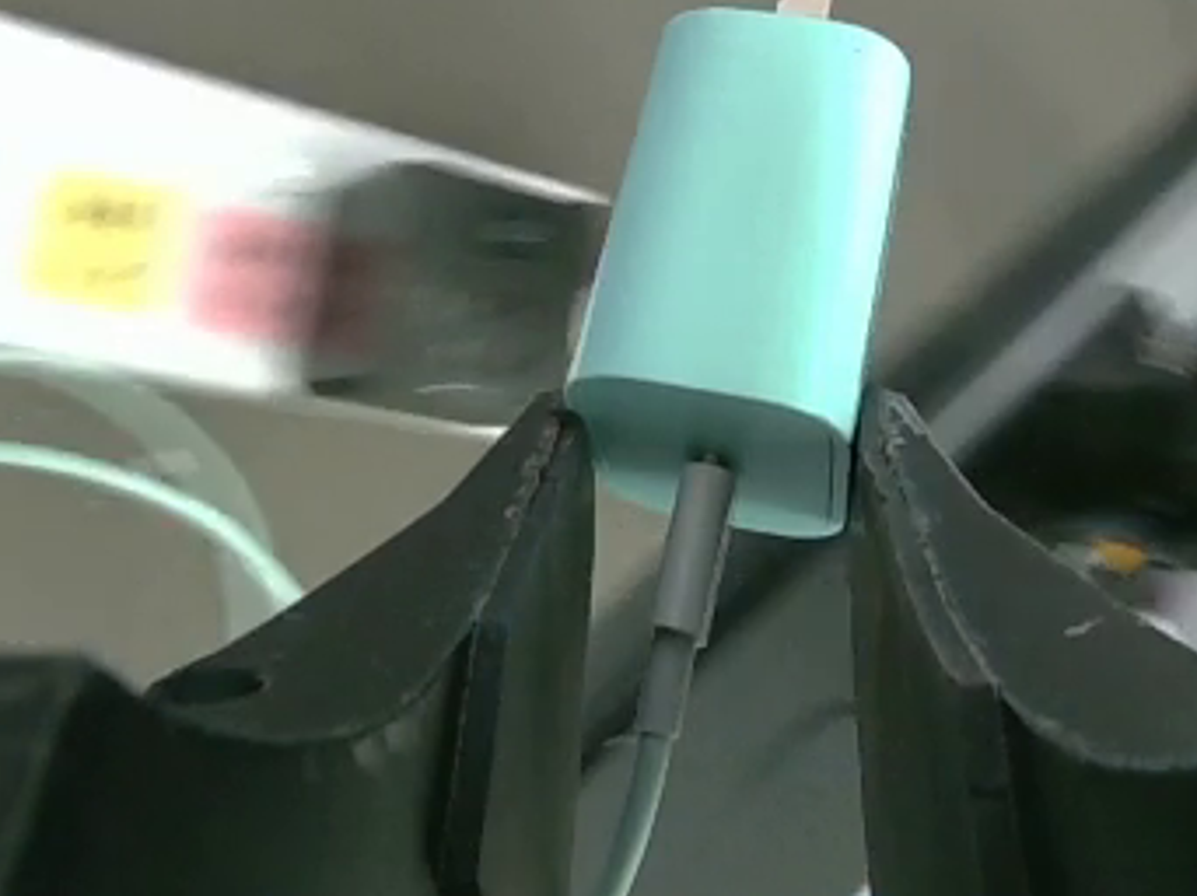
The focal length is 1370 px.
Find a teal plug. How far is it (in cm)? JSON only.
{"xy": [747, 264], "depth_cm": 12.6}
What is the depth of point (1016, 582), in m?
0.09
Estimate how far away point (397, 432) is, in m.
0.42
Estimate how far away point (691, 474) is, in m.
0.13
